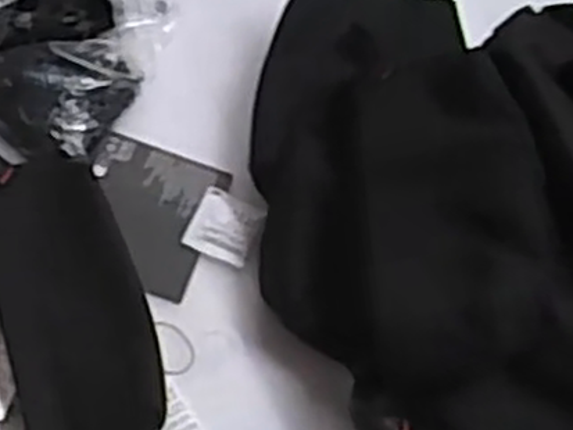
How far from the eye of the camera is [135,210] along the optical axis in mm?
647

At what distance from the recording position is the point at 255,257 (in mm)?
642

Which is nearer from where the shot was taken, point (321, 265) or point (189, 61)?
point (321, 265)

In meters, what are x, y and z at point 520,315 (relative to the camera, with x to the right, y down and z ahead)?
(0.119, 0.051, 0.533)

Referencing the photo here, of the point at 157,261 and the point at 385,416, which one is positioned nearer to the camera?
the point at 385,416

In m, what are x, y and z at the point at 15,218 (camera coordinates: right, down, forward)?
(-0.157, 0.002, 0.594)

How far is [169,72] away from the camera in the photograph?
1266 millimetres

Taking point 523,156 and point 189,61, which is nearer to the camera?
point 523,156

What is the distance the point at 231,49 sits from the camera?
127.2 centimetres

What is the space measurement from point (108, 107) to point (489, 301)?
0.276 metres

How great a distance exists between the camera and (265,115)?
656 mm

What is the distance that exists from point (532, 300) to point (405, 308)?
64 millimetres

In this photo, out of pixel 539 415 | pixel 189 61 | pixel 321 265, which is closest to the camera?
pixel 539 415

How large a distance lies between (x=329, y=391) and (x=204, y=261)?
0.110 meters

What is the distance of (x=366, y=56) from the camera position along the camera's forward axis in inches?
24.80

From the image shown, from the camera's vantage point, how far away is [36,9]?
2.138ft

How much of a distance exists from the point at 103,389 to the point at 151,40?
0.249 m

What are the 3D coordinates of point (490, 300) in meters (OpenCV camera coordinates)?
(0.102, 0.043, 0.526)

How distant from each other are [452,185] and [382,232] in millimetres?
47

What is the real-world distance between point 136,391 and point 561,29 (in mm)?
414

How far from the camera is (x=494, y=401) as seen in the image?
1.773 ft

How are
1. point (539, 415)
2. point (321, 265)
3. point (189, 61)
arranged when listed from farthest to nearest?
1. point (189, 61)
2. point (321, 265)
3. point (539, 415)

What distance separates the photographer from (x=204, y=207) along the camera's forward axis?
25.59 inches
